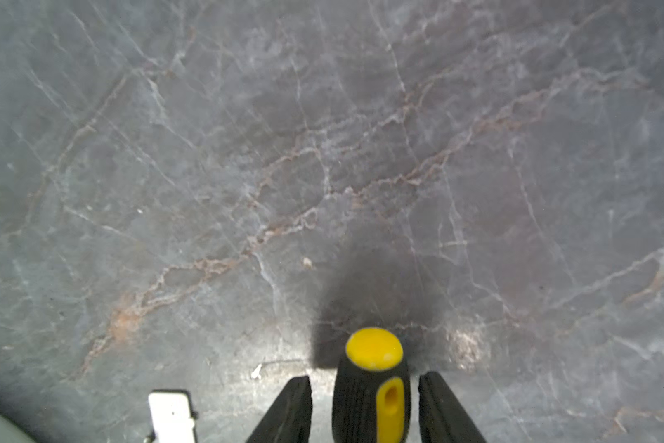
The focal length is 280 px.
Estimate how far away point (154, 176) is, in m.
0.098
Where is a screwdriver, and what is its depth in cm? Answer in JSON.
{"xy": [372, 399], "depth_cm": 8.1}
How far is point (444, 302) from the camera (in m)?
0.100
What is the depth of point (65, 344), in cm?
11.3
